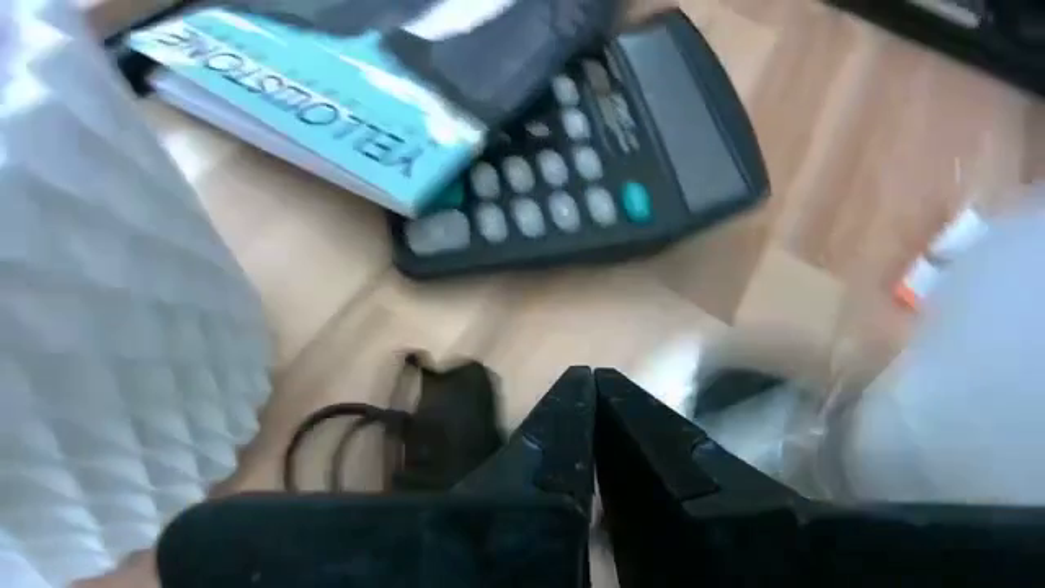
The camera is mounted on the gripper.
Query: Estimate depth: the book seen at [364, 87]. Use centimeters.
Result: 21.0 centimeters.
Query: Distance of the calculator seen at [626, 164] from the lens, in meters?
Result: 0.209 meters.
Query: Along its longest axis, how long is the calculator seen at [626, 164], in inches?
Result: 5.8 inches.
